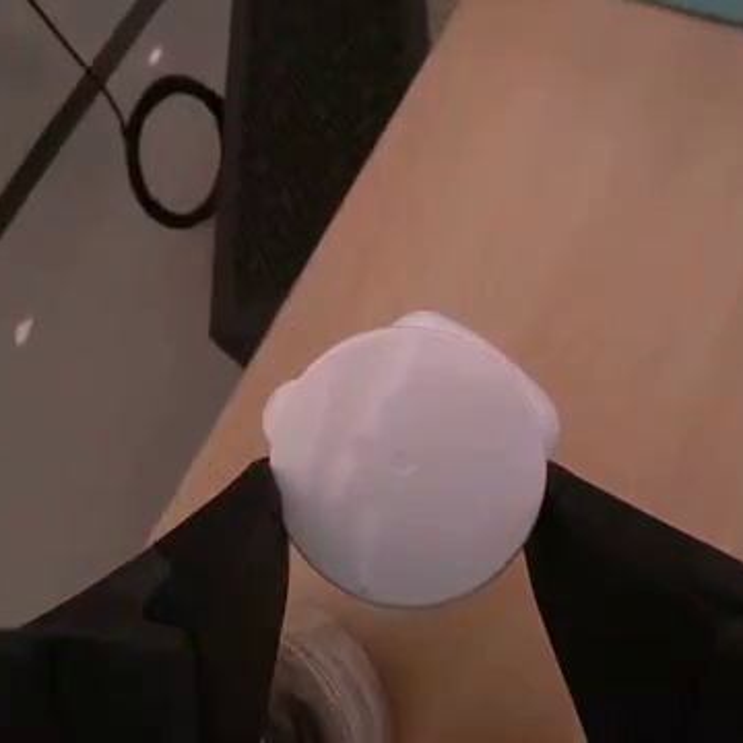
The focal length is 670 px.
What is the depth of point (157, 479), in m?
1.326
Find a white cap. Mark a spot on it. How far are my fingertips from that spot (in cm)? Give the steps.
Where the fingertips would meet: pixel (408, 495), depth ≈ 11.0 cm
White cap: pixel (411, 426), depth ≈ 9.7 cm
Ahead = object depth - fingertip depth = 9.7 - 11.0 = -1.3 cm
Right of the fingertips ≈ -0.1 cm
Down from the fingertips ≈ -1.2 cm
Distance = sqrt(ahead^2 + right^2 + down^2) = sqrt((-1.3)^2 + (-0.1)^2 + (-1.2)^2) = 1.8 cm
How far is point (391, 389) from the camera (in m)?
0.098
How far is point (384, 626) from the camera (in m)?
0.202
